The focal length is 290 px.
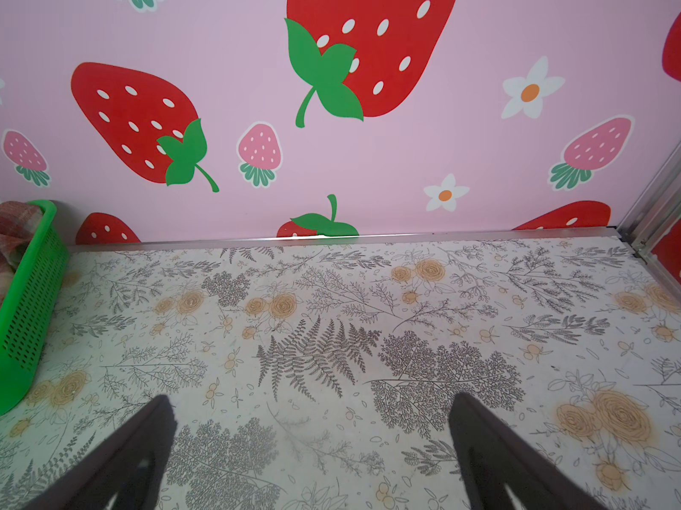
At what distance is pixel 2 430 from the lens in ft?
1.016

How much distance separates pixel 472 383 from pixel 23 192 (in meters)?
0.787

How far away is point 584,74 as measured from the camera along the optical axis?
35.0 centimetres

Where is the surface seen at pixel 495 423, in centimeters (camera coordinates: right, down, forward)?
(4.1, 4.2, 8.3)

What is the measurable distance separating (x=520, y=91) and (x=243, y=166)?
0.379 m

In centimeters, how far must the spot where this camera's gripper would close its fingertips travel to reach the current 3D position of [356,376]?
25.5

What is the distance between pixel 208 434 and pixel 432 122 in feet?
1.454

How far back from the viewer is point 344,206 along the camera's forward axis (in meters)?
0.483

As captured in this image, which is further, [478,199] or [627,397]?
[478,199]

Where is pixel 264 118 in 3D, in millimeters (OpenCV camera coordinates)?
(-108, -180, 389)

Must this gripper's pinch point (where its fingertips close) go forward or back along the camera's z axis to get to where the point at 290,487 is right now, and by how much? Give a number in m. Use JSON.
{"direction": "forward", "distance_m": 0.174}

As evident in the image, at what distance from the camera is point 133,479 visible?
0.074 m

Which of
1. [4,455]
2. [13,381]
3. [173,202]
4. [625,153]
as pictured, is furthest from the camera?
[173,202]

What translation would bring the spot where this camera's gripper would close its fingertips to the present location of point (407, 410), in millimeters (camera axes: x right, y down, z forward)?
(78, 103, 215)

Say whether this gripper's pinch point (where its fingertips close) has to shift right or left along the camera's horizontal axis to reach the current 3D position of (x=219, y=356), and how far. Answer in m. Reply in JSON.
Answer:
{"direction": "left", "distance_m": 0.147}

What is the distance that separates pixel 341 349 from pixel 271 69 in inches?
13.37

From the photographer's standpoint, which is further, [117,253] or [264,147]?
[117,253]

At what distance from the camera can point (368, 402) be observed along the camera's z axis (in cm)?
31.6

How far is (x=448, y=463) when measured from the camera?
0.279 m

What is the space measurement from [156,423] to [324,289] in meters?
0.339

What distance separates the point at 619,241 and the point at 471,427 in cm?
50.2

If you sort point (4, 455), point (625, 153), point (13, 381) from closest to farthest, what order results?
point (4, 455), point (13, 381), point (625, 153)

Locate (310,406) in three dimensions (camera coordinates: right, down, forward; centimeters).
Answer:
(-3.5, 15.5, 31.6)

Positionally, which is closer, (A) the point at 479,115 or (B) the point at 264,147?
(A) the point at 479,115

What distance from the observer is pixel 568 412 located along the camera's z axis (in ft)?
0.996

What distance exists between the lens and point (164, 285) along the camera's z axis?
1.460ft

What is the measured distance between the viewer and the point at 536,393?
0.316 meters
